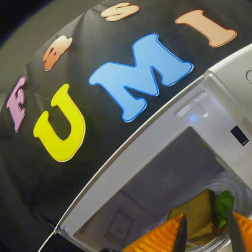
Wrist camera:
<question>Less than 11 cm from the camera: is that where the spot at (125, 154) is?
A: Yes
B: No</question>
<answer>B</answer>
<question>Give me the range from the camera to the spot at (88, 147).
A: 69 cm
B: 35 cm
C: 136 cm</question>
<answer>A</answer>
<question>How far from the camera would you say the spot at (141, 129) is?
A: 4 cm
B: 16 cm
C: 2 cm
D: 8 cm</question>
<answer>B</answer>
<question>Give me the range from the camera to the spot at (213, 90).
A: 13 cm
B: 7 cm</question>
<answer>A</answer>
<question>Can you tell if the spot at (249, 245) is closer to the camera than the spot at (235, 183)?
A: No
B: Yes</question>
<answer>B</answer>
